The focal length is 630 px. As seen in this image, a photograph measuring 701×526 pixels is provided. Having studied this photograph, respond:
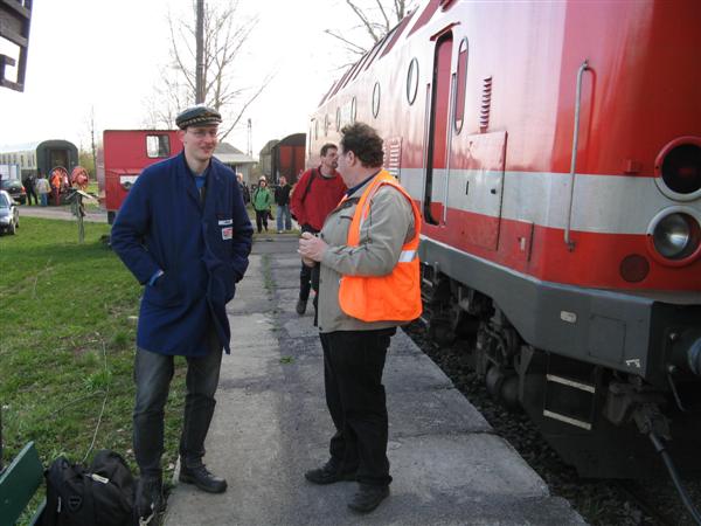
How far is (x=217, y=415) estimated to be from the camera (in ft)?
14.9

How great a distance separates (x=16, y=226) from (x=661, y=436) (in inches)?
842

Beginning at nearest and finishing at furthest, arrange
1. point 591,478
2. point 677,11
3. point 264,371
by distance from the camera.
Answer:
point 677,11 → point 591,478 → point 264,371

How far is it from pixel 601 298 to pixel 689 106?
3.28 feet

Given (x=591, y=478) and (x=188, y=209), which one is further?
(x=591, y=478)

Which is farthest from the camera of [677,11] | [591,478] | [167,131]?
[167,131]

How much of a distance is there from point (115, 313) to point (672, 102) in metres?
7.09

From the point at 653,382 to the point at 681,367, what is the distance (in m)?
0.14

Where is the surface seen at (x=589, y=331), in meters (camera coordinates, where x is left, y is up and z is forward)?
(-1.16, -0.33, 3.04)

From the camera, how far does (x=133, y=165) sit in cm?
1512

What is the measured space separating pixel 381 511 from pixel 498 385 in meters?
1.40

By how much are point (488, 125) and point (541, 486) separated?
2175mm

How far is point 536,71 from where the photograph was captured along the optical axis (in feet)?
11.1

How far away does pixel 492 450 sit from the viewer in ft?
12.9

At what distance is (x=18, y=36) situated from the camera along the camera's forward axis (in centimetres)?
229

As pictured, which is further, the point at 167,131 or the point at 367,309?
the point at 167,131

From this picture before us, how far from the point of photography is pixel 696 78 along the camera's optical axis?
117 inches

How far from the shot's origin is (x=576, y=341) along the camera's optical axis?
3.10m

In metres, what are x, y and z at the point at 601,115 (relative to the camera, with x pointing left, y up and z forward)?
(-1.20, 0.71, 3.01)

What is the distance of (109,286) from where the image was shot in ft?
32.9

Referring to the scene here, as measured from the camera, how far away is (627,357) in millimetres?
2906

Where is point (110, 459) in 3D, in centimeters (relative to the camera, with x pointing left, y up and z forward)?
(108, -88, 281)
